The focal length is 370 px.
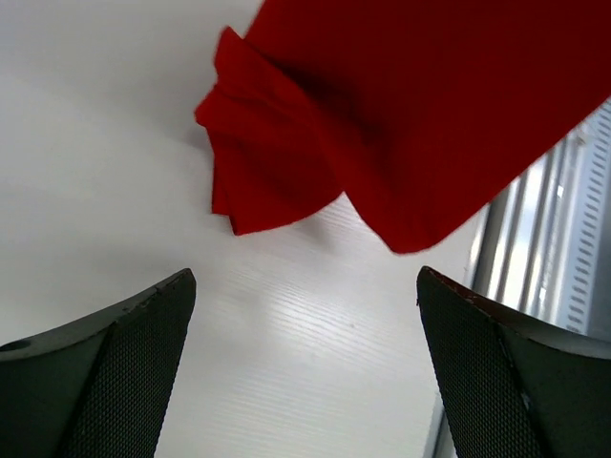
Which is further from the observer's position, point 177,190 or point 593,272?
point 593,272

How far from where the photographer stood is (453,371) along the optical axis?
11.4 cm

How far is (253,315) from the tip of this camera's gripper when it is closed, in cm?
17.9

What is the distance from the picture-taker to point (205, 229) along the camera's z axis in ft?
1.035

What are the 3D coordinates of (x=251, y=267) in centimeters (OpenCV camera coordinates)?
(-4.9, 3.1, 32.0)

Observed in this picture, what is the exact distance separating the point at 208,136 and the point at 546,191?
36.7cm

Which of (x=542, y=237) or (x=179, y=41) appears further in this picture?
(x=542, y=237)

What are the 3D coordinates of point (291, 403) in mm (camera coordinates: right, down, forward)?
(-14, 144, 311)

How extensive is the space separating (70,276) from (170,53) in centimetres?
20.8

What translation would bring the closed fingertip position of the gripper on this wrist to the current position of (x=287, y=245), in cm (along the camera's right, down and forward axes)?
(-1.7, -0.5, 18.2)

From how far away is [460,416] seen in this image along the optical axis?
10.9 cm

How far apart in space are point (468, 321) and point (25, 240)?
1.032 ft

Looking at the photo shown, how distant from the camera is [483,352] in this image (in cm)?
9.4

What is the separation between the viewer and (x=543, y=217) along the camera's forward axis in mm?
408

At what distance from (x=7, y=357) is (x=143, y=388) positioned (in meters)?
0.044

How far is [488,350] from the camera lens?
0.092 metres

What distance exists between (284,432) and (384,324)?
0.412 feet

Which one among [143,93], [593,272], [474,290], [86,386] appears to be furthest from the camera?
[593,272]

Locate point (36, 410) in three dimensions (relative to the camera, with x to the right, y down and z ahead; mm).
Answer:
(-47, 31, 64)

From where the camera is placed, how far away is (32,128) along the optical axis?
293 mm

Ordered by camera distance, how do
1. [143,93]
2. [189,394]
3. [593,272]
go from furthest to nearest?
[593,272], [143,93], [189,394]

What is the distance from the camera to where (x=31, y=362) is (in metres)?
0.063

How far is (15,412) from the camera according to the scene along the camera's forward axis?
0.197 ft

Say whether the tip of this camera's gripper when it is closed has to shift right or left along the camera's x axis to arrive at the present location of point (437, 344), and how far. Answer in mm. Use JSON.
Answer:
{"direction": "right", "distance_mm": 46}

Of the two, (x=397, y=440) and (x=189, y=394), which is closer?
(x=189, y=394)

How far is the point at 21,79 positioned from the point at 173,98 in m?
0.116

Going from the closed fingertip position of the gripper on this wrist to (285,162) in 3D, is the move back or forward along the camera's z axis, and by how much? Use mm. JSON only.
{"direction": "forward", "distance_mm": 161}
